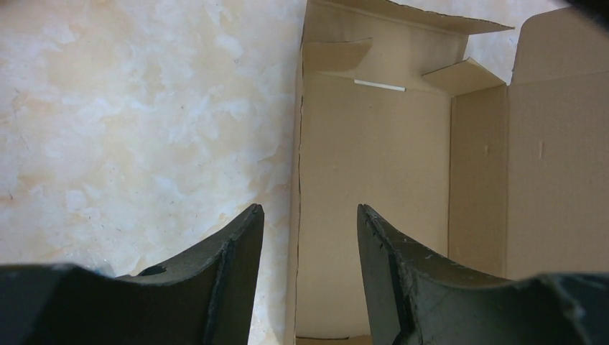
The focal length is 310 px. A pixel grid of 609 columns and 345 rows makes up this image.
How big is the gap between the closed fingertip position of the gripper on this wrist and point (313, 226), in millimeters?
145

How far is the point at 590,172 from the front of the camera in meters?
0.244

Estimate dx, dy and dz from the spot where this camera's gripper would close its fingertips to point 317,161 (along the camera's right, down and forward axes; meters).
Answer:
(0.008, -0.030, 0.147)

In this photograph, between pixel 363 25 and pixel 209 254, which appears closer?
pixel 209 254

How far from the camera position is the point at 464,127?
33.0cm

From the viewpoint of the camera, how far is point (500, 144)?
0.971ft

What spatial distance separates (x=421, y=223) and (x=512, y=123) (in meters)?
0.130

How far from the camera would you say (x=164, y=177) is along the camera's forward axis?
255mm

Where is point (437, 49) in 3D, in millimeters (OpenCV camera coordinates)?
(136, -132, 329)

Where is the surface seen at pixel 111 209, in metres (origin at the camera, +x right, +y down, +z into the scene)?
(-0.156, 0.029, 0.243)

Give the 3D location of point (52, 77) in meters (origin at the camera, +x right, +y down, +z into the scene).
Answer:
(-0.198, -0.073, 0.235)

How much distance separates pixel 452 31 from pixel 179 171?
30.9 cm

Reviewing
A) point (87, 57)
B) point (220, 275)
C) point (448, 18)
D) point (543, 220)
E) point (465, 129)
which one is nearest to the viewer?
point (220, 275)

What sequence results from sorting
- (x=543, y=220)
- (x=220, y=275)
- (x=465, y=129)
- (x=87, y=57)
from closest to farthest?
(x=220, y=275), (x=87, y=57), (x=543, y=220), (x=465, y=129)

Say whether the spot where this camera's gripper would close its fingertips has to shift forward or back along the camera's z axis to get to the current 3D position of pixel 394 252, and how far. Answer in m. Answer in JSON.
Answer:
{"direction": "back", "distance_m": 0.060}

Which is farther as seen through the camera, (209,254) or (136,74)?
(136,74)

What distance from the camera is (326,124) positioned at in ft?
0.986

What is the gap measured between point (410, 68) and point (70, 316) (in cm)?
35.0

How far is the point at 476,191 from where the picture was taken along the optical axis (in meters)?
0.313

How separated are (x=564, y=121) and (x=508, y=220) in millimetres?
96

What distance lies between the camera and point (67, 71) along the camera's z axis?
239 millimetres

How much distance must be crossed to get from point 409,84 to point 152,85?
251 millimetres

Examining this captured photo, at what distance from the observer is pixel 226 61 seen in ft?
0.904

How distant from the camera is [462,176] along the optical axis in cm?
32.8

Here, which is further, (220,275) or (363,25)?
(363,25)

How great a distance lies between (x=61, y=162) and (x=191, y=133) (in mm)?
97

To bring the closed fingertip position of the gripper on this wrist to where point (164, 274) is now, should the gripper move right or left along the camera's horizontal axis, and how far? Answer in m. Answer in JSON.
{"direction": "left", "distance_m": 0.032}
